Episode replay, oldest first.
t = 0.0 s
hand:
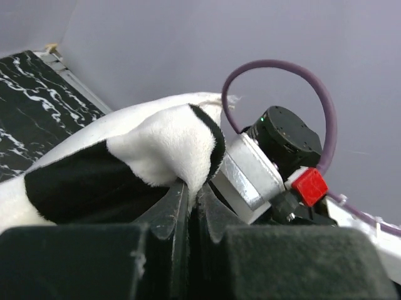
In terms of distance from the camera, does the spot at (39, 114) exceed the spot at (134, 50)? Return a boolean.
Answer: false
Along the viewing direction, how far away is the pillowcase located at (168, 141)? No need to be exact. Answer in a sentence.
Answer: It's about 13 cm away.
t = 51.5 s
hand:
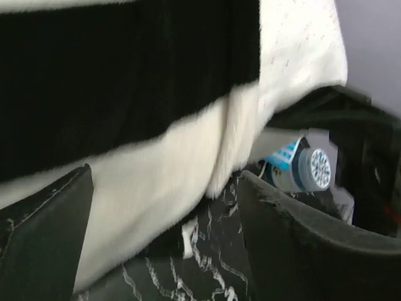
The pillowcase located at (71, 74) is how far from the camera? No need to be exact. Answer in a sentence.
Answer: The pillowcase located at (71, 74) sits about 13 cm away.
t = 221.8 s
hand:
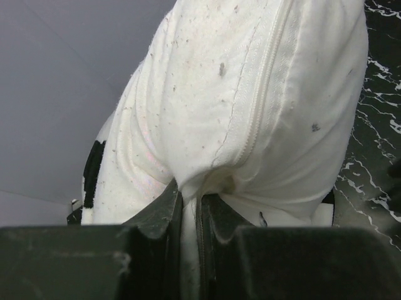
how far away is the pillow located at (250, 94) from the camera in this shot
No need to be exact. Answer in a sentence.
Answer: That's 9 cm.
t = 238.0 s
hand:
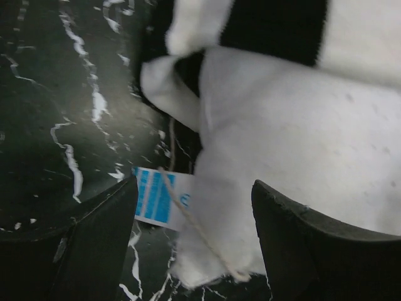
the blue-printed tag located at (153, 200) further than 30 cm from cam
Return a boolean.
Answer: false
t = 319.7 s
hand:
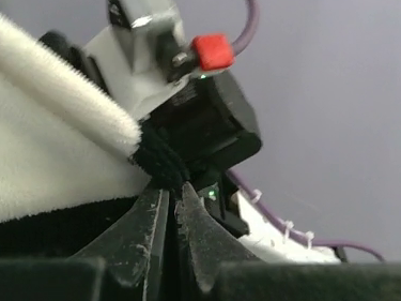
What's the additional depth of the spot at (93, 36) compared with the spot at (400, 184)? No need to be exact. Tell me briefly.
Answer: 12 cm farther.
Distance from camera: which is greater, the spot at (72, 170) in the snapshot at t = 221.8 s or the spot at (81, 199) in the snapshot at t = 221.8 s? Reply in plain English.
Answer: Looks like the spot at (81, 199) in the snapshot at t = 221.8 s.
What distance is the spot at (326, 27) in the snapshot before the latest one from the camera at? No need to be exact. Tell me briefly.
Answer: Maybe 14 cm.
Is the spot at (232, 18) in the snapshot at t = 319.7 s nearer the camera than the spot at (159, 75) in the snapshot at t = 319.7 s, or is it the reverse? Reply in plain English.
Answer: Going with the spot at (159, 75) in the snapshot at t = 319.7 s.
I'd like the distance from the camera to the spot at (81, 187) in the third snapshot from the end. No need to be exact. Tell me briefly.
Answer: Roughly 72 cm from the viewpoint.
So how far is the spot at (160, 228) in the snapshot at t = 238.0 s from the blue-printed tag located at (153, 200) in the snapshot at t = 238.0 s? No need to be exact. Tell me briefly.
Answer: About 6 cm, straight-line.
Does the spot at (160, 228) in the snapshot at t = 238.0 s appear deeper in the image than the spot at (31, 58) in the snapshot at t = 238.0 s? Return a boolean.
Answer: true
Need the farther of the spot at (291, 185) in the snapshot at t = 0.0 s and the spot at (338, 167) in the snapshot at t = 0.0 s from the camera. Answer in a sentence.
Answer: That's the spot at (338, 167) in the snapshot at t = 0.0 s.
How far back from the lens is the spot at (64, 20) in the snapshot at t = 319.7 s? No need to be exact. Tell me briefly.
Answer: 87 cm or so.
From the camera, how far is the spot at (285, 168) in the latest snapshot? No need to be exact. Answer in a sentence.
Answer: That's 79 cm.
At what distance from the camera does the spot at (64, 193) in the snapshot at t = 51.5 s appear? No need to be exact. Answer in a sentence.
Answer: The depth is 11 cm.
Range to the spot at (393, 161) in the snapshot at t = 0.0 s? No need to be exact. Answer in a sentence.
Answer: The camera is 54 cm from the spot at (393, 161) in the snapshot at t = 0.0 s.
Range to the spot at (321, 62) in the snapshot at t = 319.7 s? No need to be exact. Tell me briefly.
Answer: Looks like 74 cm.
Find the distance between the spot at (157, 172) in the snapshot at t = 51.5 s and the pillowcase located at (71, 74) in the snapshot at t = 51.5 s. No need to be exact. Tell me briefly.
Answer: ~7 cm
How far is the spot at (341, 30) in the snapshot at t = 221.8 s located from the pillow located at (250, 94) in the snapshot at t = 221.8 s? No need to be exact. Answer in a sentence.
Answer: The distance is about 6 cm.
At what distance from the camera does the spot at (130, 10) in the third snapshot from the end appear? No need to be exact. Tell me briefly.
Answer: Depth: 41 cm.
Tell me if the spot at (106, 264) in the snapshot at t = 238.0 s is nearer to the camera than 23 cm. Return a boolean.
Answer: true
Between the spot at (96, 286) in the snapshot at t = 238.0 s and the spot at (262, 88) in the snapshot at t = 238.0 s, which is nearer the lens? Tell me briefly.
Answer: The spot at (96, 286) in the snapshot at t = 238.0 s.
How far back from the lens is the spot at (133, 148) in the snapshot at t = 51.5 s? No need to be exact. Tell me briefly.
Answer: Roughly 16 cm.
